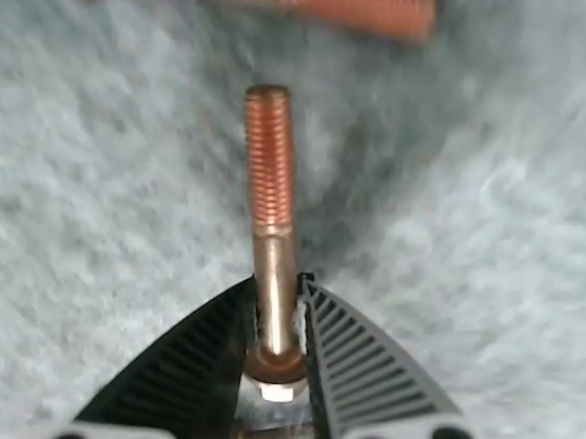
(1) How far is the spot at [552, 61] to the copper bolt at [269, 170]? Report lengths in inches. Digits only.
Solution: 2.5
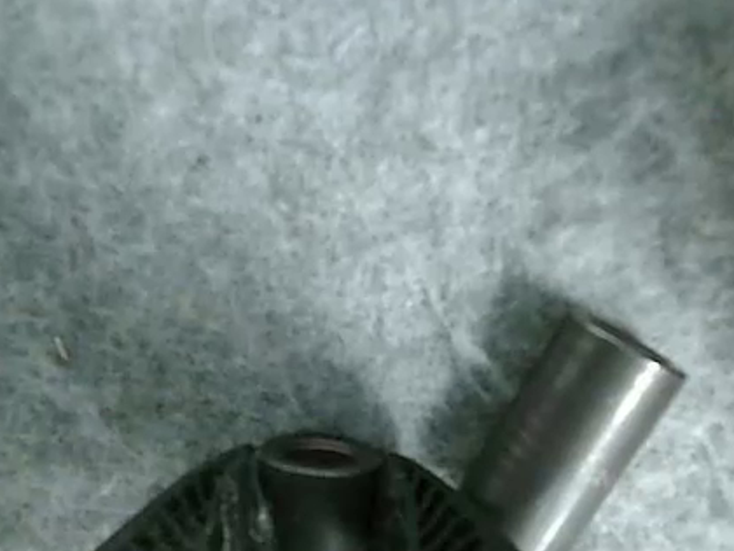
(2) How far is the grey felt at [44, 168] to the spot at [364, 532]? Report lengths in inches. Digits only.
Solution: 2.7
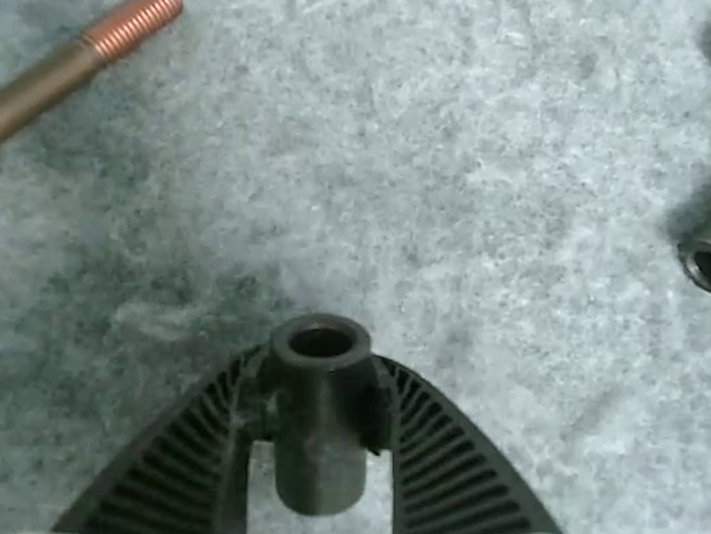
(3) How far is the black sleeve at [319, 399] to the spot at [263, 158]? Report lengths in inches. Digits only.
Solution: 2.8
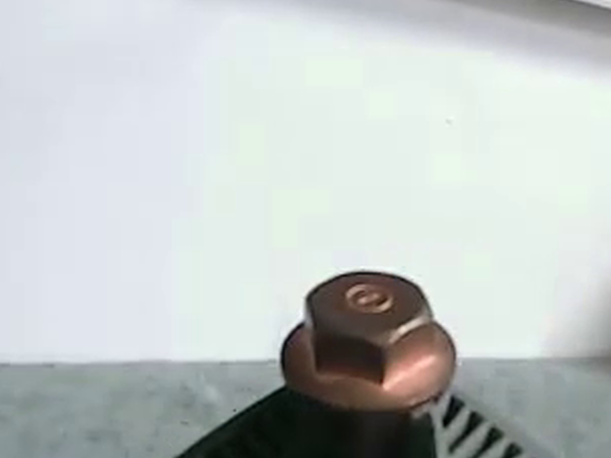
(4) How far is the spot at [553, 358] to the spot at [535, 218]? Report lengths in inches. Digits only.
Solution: 4.4
